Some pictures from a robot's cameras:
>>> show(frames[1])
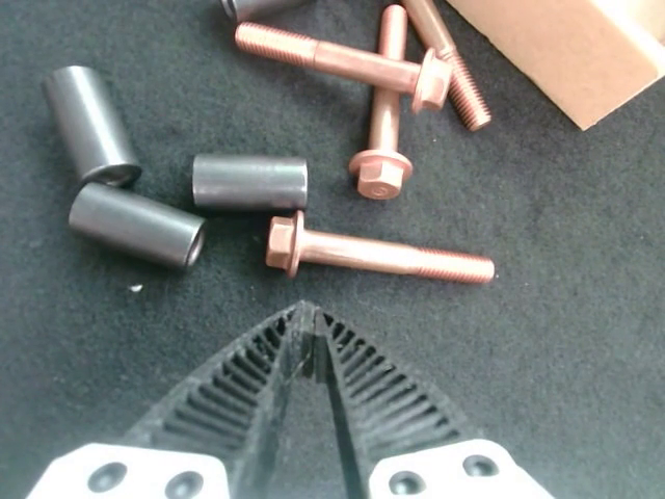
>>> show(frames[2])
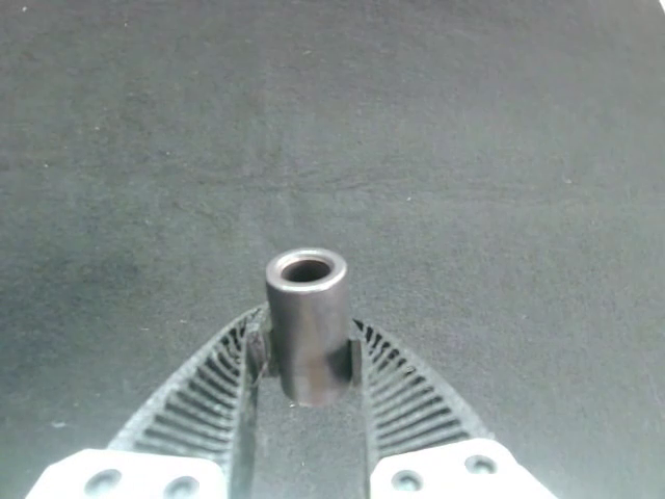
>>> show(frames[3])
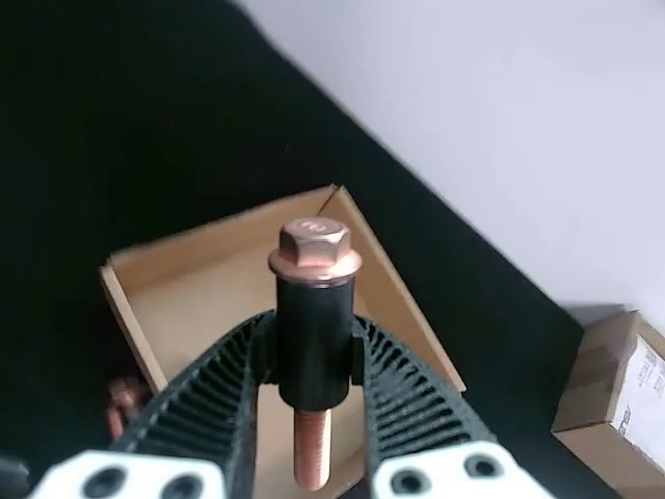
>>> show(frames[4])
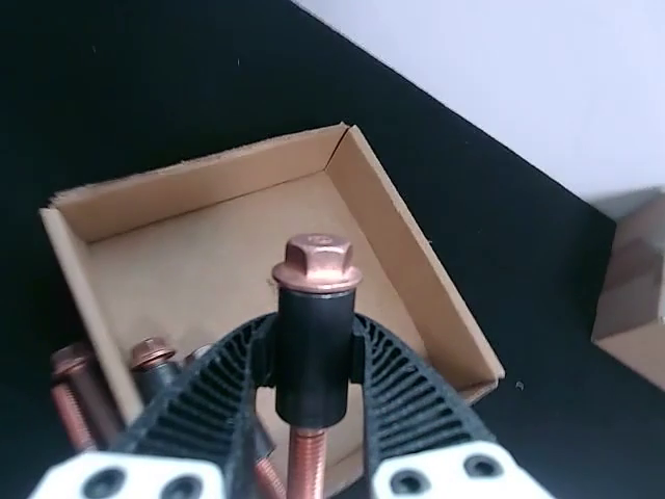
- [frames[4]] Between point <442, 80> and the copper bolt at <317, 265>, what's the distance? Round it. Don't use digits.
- twenty-nine centimetres
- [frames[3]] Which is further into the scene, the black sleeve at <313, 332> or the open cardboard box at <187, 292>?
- the open cardboard box
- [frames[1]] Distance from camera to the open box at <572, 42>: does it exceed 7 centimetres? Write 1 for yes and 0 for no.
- 1
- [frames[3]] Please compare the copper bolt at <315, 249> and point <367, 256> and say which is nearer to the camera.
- the copper bolt at <315, 249>
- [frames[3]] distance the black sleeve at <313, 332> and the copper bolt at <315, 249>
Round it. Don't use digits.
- two centimetres
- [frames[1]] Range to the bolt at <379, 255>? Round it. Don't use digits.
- fifteen centimetres
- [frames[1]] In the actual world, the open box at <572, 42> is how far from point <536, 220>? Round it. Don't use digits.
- six centimetres
